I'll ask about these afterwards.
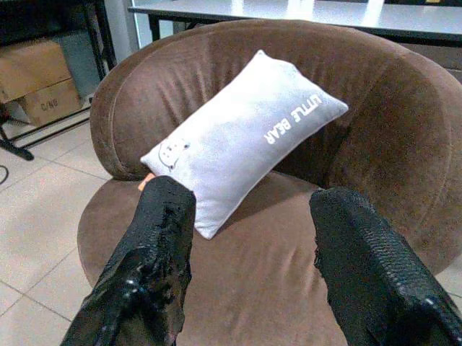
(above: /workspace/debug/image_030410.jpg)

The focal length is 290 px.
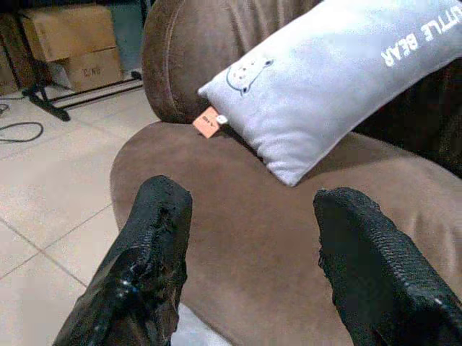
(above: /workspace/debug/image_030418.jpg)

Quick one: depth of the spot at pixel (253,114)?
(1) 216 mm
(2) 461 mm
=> 2
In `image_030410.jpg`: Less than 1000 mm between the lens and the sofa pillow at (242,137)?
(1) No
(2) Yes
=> 2
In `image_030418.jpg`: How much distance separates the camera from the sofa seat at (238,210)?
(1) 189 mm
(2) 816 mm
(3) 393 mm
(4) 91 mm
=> 3
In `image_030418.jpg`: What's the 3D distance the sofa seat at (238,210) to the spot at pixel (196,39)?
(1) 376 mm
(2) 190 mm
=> 1
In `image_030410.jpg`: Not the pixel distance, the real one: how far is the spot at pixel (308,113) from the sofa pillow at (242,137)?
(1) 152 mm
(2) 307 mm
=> 1
